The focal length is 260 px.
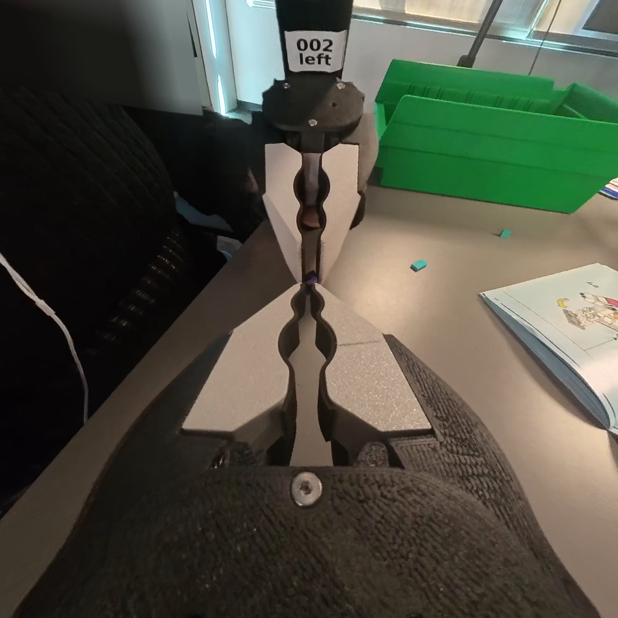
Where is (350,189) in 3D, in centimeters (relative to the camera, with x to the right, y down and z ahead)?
(2.7, -7.8, 16.9)

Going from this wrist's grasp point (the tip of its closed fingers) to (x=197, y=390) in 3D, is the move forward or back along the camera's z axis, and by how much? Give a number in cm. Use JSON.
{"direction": "back", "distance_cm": 7.8}

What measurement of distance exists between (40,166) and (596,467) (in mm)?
392

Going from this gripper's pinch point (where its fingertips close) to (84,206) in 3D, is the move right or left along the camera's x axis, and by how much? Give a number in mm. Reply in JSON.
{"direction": "left", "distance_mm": 159}

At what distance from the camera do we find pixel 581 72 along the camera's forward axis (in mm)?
1864

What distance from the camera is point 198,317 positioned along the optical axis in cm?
20.7

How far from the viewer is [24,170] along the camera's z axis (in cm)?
15.3

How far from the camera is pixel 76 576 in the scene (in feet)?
0.139

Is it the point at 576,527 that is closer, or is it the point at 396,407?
the point at 396,407

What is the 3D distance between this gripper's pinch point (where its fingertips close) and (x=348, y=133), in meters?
0.116

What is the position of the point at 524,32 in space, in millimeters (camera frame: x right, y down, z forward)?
(1520, -1952, 1829)

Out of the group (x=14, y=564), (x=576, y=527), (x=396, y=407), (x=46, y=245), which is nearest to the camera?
(x=396, y=407)

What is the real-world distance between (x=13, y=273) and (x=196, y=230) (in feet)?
0.719

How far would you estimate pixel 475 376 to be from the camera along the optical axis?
19.4 centimetres

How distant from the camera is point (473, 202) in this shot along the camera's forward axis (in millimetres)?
353

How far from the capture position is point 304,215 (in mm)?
224

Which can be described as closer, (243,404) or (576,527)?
(243,404)

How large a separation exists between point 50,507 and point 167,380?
3.01 inches

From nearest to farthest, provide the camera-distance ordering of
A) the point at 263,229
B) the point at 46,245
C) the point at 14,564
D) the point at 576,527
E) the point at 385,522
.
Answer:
the point at 385,522
the point at 14,564
the point at 576,527
the point at 46,245
the point at 263,229

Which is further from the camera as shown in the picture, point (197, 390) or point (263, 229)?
point (263, 229)

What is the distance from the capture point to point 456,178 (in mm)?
332

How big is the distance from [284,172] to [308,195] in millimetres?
39

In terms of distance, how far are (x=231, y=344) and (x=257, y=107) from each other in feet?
11.188

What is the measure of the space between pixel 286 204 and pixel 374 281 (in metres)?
0.120

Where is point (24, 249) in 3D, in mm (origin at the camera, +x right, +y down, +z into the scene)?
(-169, -35, 154)

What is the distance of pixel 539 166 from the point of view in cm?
30.4

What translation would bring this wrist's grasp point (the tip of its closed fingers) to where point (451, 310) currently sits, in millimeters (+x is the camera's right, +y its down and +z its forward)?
(127, 15, 79)
